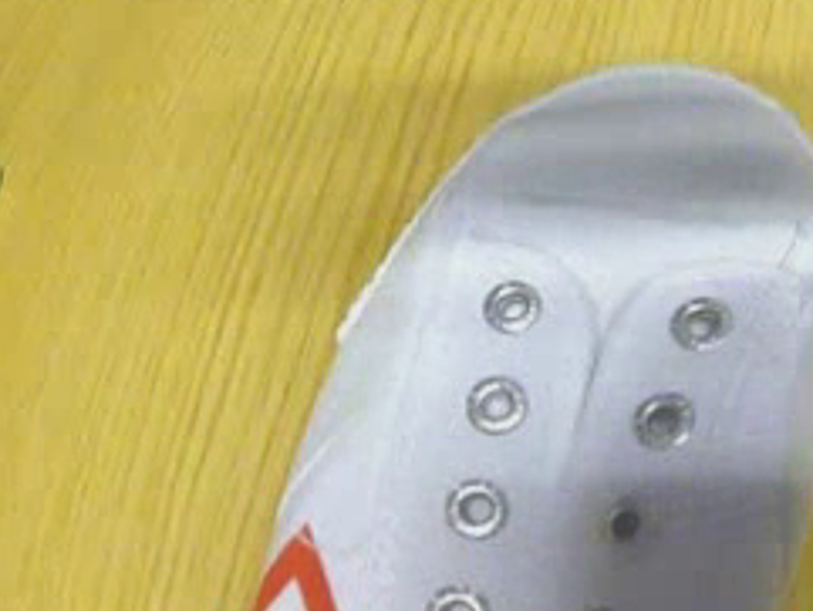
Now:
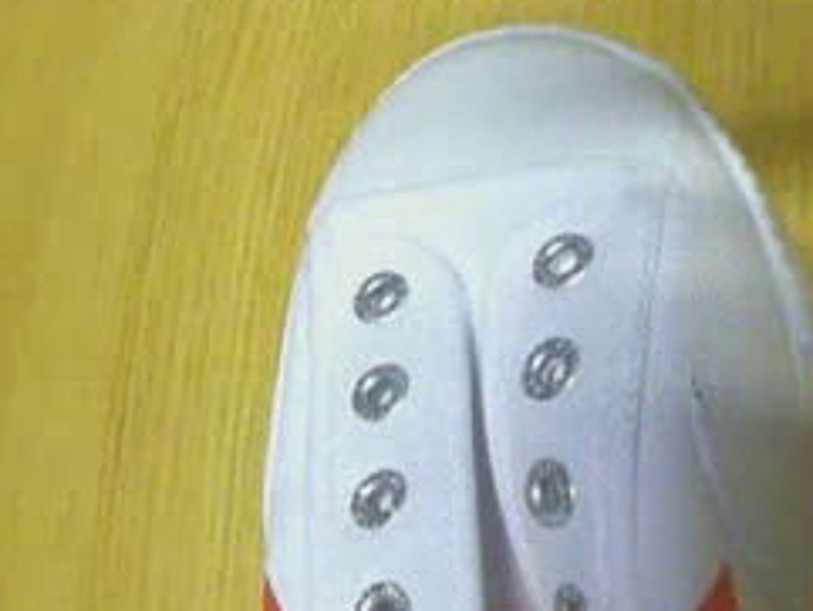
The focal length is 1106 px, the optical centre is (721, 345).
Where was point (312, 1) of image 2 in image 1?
out of view
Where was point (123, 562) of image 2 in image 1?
out of view
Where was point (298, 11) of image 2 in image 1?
out of view
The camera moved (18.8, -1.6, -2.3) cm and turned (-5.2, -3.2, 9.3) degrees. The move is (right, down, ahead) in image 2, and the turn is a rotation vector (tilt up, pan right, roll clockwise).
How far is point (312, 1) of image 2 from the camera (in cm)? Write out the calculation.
Match in image 1: out of view, so can't triangulate
Depth ≈ 26.0 cm
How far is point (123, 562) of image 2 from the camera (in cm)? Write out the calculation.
Match in image 1: out of view, so can't triangulate
Depth ≈ 21.6 cm
